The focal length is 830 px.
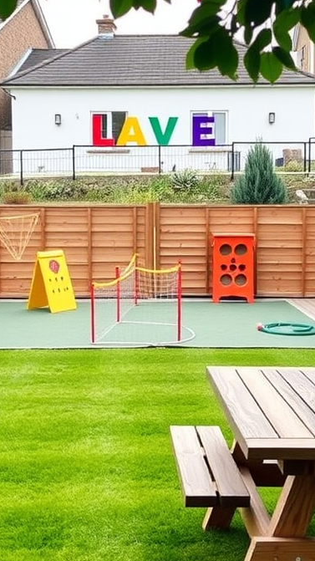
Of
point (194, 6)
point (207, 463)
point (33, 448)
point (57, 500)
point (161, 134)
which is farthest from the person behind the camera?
point (161, 134)

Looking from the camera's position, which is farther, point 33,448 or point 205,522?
point 33,448

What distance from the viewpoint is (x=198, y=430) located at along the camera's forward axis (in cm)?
446

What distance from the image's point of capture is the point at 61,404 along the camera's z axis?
7.22 meters

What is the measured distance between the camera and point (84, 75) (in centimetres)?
2660

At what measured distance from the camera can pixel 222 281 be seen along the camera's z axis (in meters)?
16.1

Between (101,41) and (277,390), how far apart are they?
27187 mm

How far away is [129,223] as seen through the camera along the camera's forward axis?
16298 millimetres

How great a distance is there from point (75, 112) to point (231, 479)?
23.6 m

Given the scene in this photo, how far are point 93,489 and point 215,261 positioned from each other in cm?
1116

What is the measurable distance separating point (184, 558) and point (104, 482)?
119cm

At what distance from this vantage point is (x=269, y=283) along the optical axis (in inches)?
647

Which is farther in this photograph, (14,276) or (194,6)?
(14,276)

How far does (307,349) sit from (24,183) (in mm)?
13341

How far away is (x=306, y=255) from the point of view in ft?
53.2

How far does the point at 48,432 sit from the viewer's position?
6192 millimetres

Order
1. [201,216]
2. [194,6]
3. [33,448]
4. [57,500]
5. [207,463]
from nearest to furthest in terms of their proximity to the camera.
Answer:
1. [194,6]
2. [207,463]
3. [57,500]
4. [33,448]
5. [201,216]

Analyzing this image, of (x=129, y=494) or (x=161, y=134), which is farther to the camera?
(x=161, y=134)

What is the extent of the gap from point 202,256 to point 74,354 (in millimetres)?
6840

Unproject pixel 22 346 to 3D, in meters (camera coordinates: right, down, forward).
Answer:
(-1.74, 0.85, 10.64)

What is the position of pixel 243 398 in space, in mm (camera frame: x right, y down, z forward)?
(357, 488, 3451)

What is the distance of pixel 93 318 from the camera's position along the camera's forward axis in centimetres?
1065

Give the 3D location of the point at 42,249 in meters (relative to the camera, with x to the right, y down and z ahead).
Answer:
(-2.27, -0.61, 16.30)
